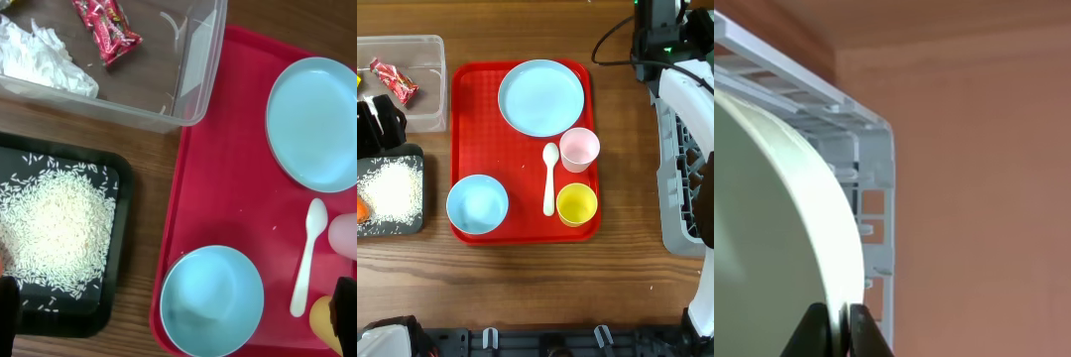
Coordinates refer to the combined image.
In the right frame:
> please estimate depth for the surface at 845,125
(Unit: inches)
approximately 17.7 inches
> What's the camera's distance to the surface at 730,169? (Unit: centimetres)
approximately 12.5 centimetres
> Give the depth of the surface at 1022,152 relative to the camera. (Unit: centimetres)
approximately 54.8 centimetres
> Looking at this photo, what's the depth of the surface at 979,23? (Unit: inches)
approximately 21.3 inches
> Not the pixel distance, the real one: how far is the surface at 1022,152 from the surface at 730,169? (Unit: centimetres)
approximately 46.6 centimetres
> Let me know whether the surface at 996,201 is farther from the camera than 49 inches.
no
